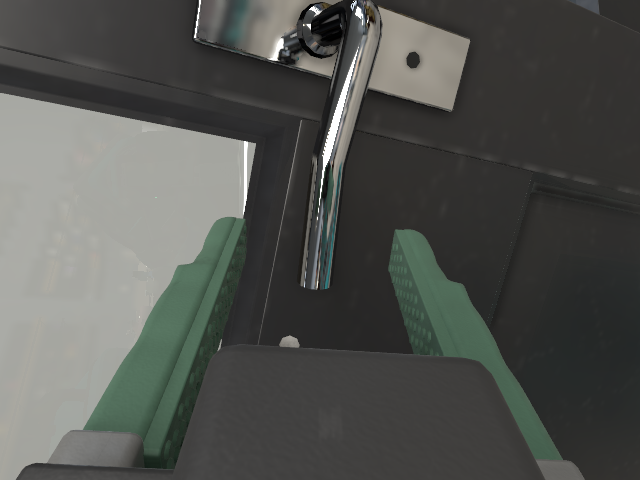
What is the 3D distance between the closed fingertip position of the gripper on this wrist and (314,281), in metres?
0.036

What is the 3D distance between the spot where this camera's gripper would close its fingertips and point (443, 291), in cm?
5.6

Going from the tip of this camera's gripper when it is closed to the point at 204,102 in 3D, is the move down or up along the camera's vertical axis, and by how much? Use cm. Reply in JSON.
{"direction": "up", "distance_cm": 6.9}

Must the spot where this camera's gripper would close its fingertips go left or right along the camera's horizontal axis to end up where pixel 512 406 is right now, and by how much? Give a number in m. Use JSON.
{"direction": "right", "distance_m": 0.038}

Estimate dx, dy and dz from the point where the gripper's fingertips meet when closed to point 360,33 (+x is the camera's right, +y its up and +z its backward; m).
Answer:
(0.016, 0.081, -0.005)

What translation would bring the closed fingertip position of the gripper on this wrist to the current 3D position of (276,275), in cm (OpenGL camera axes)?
(-2.5, -1.9, -9.1)

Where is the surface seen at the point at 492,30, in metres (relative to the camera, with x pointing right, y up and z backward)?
(0.101, 0.123, -0.266)

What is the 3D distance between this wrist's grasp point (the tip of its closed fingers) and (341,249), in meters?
0.103

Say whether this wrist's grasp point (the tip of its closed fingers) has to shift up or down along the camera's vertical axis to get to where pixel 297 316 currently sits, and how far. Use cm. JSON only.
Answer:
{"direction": "down", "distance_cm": 4.4}

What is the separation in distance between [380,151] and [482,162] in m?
0.074

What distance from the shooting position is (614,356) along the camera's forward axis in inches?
15.89

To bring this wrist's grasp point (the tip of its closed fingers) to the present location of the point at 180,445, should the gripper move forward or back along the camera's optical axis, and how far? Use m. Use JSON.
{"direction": "back", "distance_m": 0.082}

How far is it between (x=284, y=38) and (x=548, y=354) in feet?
1.041

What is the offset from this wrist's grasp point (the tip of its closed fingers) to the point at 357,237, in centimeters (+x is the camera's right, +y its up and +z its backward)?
(2.3, 0.3, -10.3)

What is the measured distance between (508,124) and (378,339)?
16.1cm

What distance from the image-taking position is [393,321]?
0.981ft

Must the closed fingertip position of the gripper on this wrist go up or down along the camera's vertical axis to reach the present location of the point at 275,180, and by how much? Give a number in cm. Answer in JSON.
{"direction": "up", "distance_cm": 3.4}

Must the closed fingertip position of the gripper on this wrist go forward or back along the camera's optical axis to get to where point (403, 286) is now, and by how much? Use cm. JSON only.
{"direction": "back", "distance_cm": 2.3}

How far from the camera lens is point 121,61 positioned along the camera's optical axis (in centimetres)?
20.3

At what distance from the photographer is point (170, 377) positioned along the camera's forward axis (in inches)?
3.50
